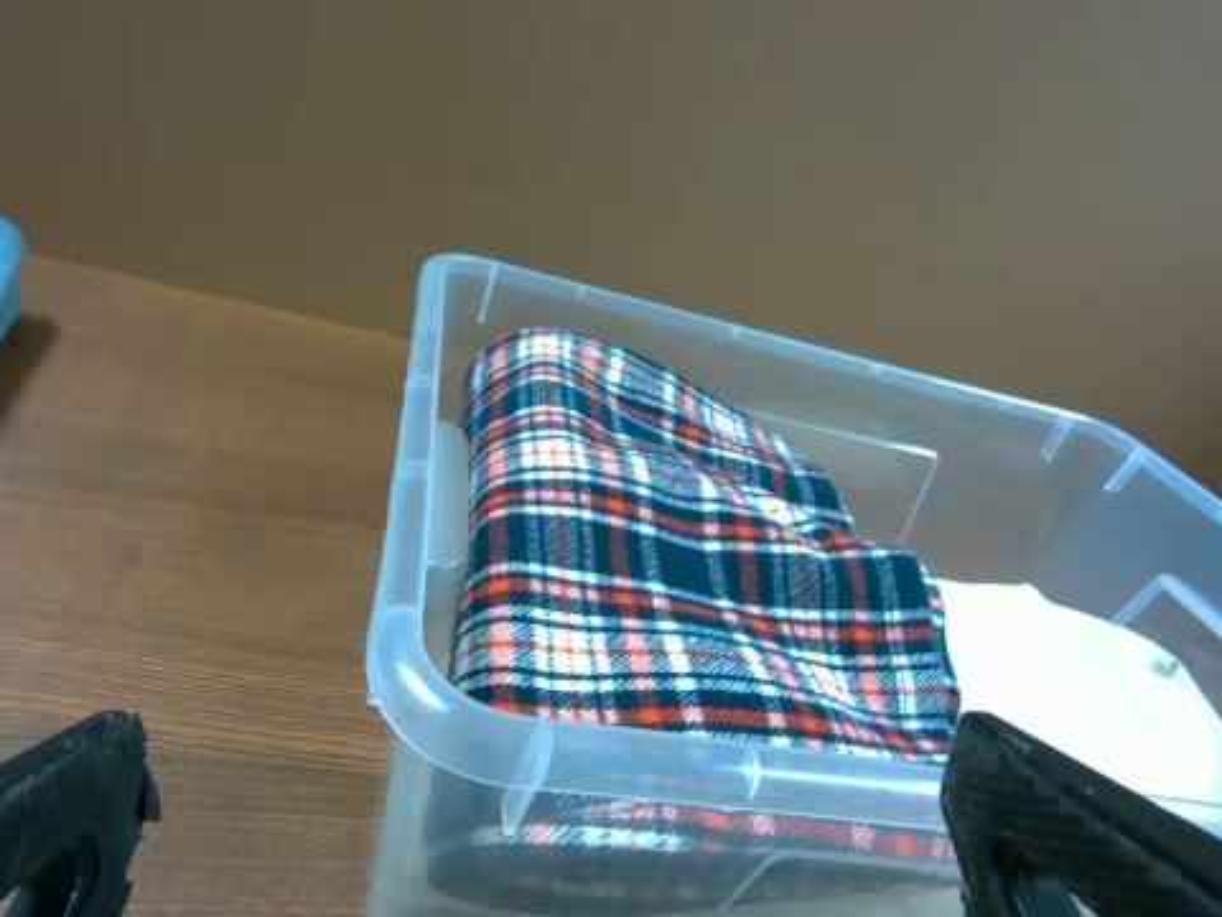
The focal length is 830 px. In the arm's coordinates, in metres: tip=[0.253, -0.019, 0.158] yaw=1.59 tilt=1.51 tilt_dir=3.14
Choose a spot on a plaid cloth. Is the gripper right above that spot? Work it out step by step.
Plaid cloth: at (683, 607)
Spot straight below the gripper: below the image
Error right in the image ≈ 0.061 m
Error up in the image ≈ 0.127 m
Image right, in the arm's axes = (cos(yaw), sin(yaw)) = (cos(1.59), sin(1.59)) = (-0.019, 1.000)
Image up, in the arm's axes = (-sin(yaw), cos(yaw)) = (-1.000, -0.019)
Move = error right * image right + error up * image up = 0.061 * (-0.019, 1.000) + 0.127 * (-1.000, -0.019) = (-0.128, 0.059) m
New position = tip + move = (0.253, -0.019) + (-0.128, 0.059) = (0.125, 0.040) m
Length of the move = sqrt((-0.128)^2 + 0.059^2) = 0.141 m
Lined up (within 0.02 m)? 0.141 >= 0.02, so no
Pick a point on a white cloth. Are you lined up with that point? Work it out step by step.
White cloth: at (1062, 671)
Spot straight below the gripper: below the image
Error right in the image ≈ 0.258 m
Error up in the image ≈ 0.193 m
Image right, in the arm's axes = (cos(yaw), sin(yaw)) = (cos(1.59), sin(1.59)) = (-0.019, 1.000)
Image up, in the arm's axes = (-sin(yaw), cos(yaw)) = (-1.000, -0.019)
Move = error right * image right + error up * image up = 0.258 * (-0.019, 1.000) + 0.193 * (-1.000, -0.019) = (-0.198, 0.254) m
New position = tip + move = (0.253, -0.019) + (-0.198, 0.254) = (0.055, 0.235) m
Length of the move = sqrt((-0.198)^2 + 0.254^2) = 0.322 m
Lined up (within 0.02 m)? 0.322 >= 0.02, so no
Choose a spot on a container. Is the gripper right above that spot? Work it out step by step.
Container: at (989, 480)
Spot straight below the gripper: below the image
Error right in the image ≈ 0.276 m
Error up in the image ≈ 0.325 m
Image right, in the arm's axes = (cos(yaw), sin(yaw)) = (cos(1.59), sin(1.59)) = (-0.019, 1.000)
Image up, in the arm's axes = (-sin(yaw), cos(yaw)) = (-1.000, -0.019)
Move = error right * image right + error up * image up = 0.276 * (-0.019, 1.000) + 0.325 * (-1.000, -0.019) = (-0.330, 0.270) m
New position = tip + move = (0.253, -0.019) + (-0.330, 0.270) = (-0.077, 0.251) m
Length of the move = sqrt((-0.330)^2 + 0.270^2) = 0.426 m
Lined up (within 0.02 m)? 0.426 >= 0.02, so no
